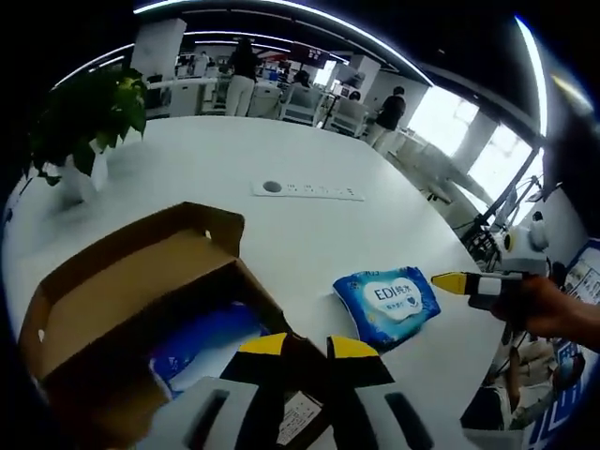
the spot at pixel (430, 150) depth value - 300.2 cm
sensor-to-spot at pixel (401, 184) distance - 72.8 cm
farther from camera (the spot at pixel (306, 409) vs the spot at pixel (437, 117)) - the spot at pixel (437, 117)
